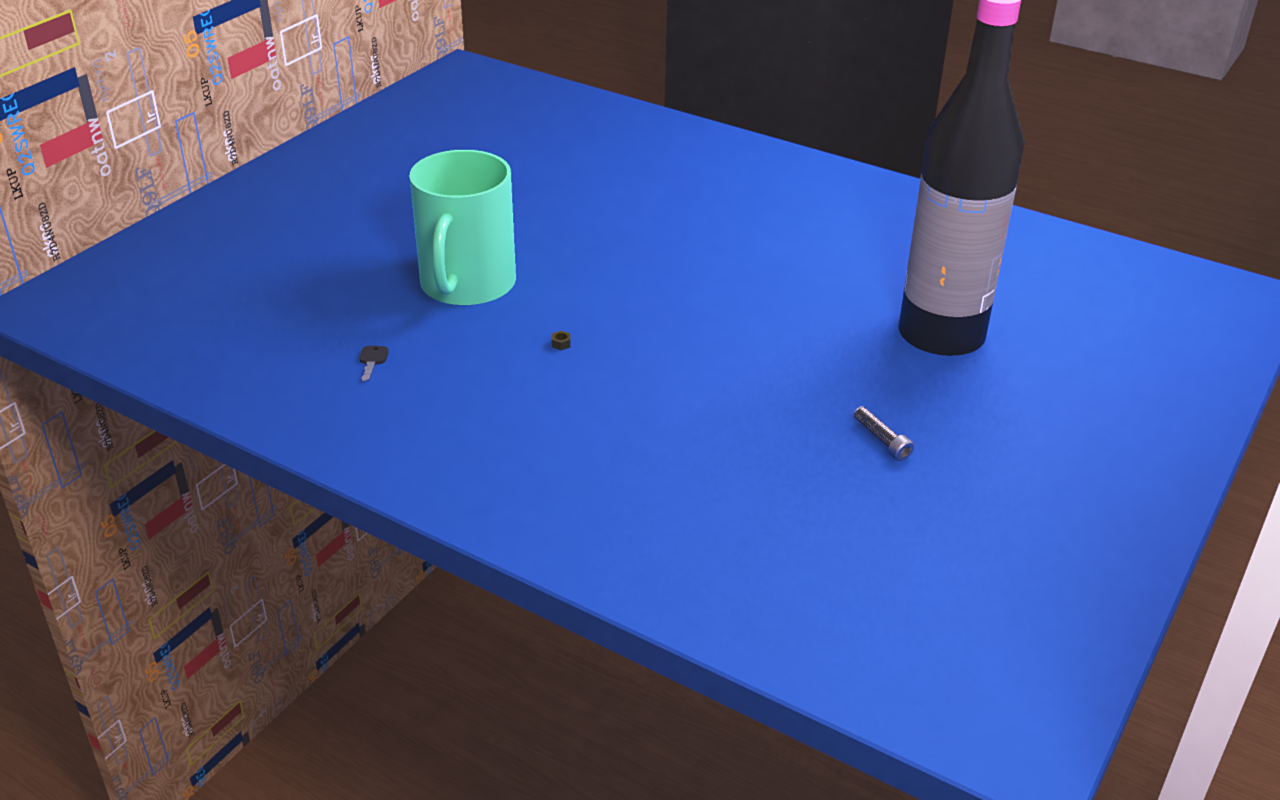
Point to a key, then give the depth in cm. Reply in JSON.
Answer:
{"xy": [372, 358], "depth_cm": 116.0}

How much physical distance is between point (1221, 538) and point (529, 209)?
4.324ft

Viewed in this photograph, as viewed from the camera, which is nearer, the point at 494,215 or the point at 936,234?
the point at 936,234

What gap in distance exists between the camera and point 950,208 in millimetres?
1099

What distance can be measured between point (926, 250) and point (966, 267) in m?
0.04

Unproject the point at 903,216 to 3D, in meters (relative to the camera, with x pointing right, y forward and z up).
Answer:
(0.261, 1.369, 0.182)

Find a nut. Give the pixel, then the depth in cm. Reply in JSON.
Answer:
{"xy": [561, 340], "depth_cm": 117.5}

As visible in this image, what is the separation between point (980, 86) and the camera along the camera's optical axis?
1.05 metres

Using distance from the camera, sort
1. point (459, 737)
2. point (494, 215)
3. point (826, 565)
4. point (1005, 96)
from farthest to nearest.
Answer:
1. point (459, 737)
2. point (494, 215)
3. point (1005, 96)
4. point (826, 565)

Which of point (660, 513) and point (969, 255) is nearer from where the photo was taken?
point (660, 513)

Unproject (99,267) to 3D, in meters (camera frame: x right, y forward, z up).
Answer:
(-0.499, 1.275, 0.122)

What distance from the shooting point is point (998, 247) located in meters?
1.13

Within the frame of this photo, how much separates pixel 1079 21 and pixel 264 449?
10.057ft

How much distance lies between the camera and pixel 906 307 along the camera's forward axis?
118.3cm

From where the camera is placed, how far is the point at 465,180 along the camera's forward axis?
1.25 metres

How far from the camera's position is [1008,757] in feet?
2.76

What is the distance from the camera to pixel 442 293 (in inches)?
47.15

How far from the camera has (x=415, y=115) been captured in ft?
5.04

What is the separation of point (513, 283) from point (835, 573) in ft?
1.47
